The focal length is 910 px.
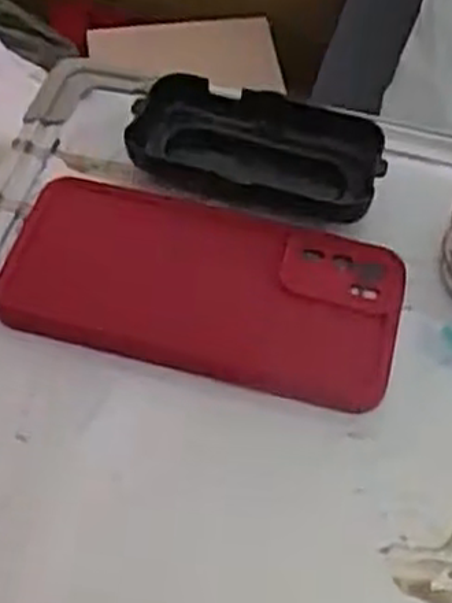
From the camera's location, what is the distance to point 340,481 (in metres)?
0.337

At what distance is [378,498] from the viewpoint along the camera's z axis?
33.3cm

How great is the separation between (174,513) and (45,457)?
0.175 ft

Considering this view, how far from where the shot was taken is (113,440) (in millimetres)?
351

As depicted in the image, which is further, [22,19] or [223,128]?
[22,19]

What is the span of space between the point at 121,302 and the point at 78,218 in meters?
0.049

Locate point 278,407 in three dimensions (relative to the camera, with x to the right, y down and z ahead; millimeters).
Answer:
(20, 41, 352)

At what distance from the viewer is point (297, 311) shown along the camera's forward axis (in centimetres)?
36.5

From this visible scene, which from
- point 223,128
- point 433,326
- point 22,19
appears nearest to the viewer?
point 433,326

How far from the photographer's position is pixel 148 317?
0.362 metres

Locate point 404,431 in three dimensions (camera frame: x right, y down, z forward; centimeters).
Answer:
(6.7, 4.9, 34.6)

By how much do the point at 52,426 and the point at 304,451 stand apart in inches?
3.81

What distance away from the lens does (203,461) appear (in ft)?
1.137

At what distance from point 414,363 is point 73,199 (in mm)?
162

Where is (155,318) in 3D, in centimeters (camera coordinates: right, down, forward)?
(-2.8, 0.7, 36.2)

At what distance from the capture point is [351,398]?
0.352 m

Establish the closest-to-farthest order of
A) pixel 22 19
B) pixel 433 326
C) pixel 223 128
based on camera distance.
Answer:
pixel 433 326 → pixel 223 128 → pixel 22 19

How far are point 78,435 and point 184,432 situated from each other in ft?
0.133

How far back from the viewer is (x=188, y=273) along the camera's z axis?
1.232 feet

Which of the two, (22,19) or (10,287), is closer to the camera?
(10,287)

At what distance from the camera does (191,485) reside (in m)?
0.346

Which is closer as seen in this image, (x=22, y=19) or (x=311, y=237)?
(x=311, y=237)

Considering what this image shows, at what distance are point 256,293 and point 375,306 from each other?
0.048 metres
